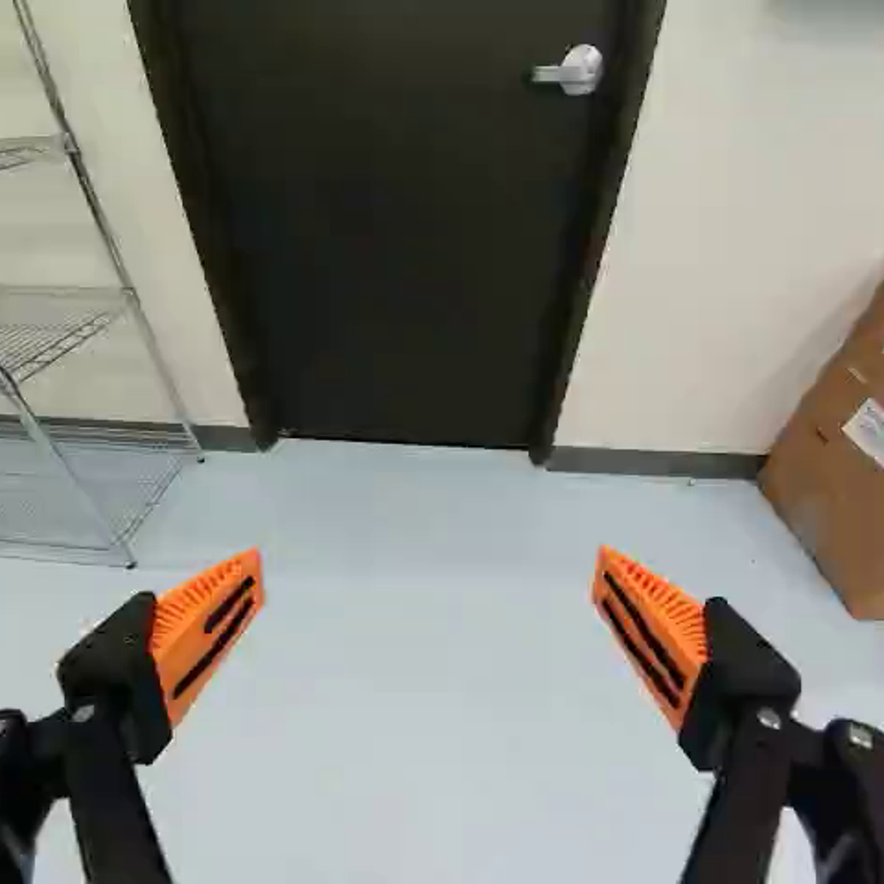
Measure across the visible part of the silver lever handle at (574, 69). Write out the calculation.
Physical size: about 13.7 cm
Edges: (533, 69), (603, 69)
Apparent size = 603 - 533 = 70 px
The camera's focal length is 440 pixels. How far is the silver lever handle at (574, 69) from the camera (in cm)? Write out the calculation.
Distance from the camera = focal length * physical size / apparent size = 440 * 13.7 / 70 = 86.1 cm
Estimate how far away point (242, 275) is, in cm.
117.5
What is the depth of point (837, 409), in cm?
105.8
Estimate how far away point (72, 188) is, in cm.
98.1
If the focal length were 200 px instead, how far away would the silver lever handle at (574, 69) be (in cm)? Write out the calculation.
Distance from the camera = focal length * physical size / apparent size = 200 * 13.7 / 70 = 39.1 cm
